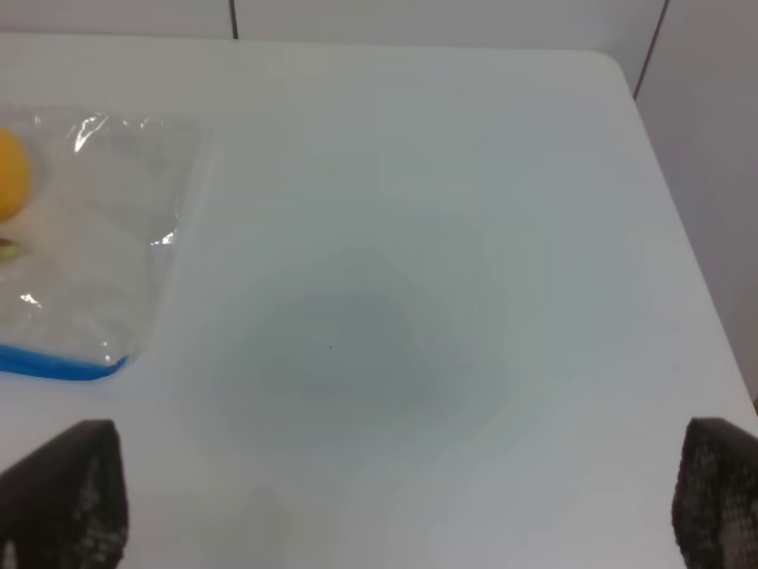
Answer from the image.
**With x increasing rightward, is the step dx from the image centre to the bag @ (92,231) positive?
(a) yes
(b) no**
(b)

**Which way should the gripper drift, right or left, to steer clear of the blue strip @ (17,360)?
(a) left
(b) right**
(b)

